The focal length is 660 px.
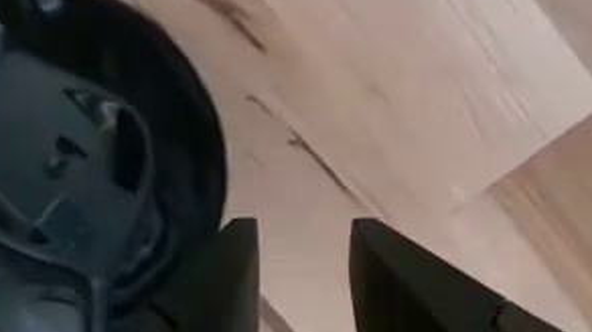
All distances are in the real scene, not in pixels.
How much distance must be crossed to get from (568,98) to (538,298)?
0.046 meters

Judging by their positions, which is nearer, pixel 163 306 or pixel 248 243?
pixel 163 306

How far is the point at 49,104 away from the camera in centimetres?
14.0

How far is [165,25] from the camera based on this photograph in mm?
142

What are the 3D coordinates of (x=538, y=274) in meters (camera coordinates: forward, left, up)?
(0.154, -0.054, -0.024)

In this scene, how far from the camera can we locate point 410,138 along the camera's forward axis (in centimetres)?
14.7

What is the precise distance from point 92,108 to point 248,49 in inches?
1.45

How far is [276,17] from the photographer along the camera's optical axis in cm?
14.1

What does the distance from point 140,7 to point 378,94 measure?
0.183 ft

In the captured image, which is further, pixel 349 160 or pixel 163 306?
pixel 349 160

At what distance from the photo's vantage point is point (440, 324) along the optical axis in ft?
0.230

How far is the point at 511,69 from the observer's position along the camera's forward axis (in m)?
0.142

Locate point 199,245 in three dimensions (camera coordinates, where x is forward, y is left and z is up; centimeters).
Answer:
(15.1, 2.2, -1.8)

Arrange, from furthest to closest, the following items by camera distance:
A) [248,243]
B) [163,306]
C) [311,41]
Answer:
[311,41]
[248,243]
[163,306]

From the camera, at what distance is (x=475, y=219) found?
0.151 m

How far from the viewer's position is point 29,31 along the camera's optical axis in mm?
136

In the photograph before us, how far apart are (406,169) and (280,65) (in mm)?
36

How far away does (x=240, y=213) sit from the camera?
153mm

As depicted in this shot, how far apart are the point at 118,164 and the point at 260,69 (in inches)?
1.50

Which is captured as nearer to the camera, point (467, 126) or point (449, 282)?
point (449, 282)

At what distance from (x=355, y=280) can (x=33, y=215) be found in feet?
0.270

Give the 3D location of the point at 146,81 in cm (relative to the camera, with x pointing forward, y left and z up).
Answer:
(14.1, 3.3, 1.9)

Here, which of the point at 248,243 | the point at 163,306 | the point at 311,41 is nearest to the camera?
the point at 163,306
